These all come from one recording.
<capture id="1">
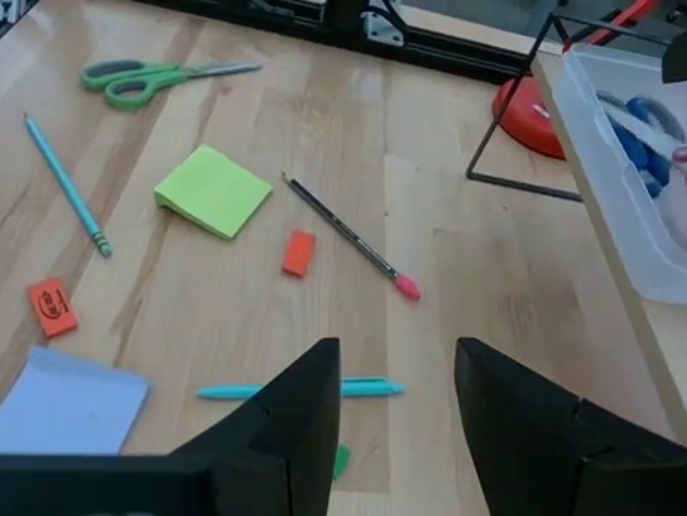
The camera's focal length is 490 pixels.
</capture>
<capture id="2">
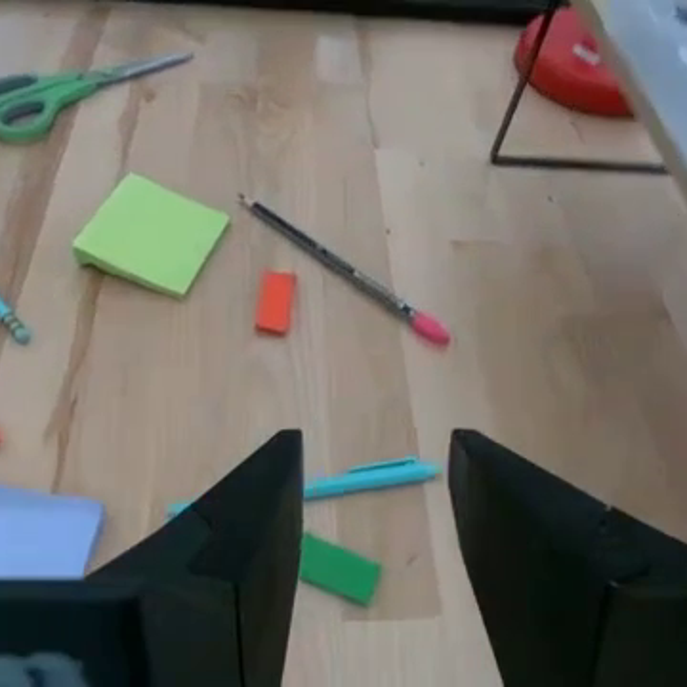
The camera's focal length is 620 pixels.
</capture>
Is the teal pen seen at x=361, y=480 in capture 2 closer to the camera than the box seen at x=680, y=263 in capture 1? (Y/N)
N
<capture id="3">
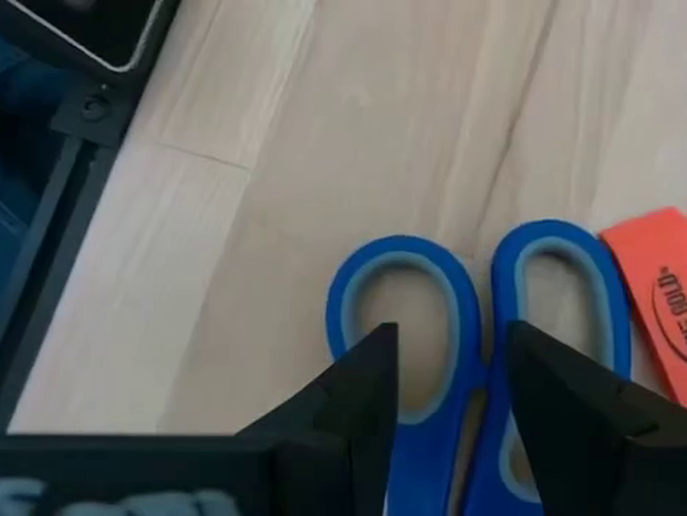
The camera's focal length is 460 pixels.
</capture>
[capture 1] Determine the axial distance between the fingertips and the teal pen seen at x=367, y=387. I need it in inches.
7.9
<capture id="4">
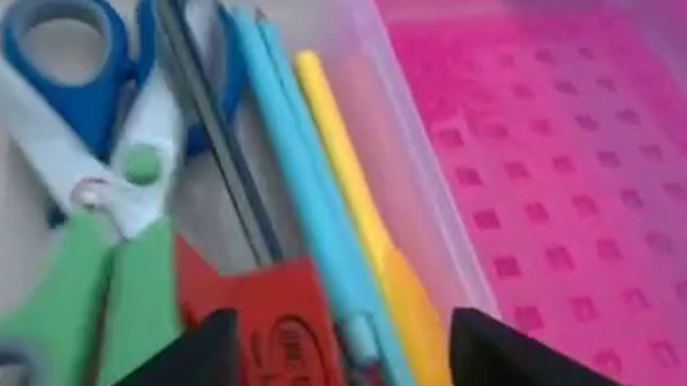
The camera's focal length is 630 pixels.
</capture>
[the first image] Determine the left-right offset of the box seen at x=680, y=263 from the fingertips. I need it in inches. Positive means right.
6.0
